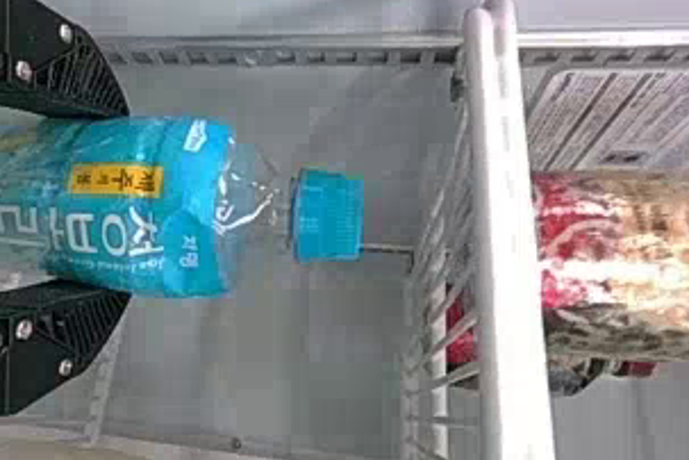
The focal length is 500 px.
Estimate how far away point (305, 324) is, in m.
0.476
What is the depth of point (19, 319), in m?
0.125
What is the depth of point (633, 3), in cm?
18.0
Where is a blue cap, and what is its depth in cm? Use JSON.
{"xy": [328, 215], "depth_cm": 17.6}
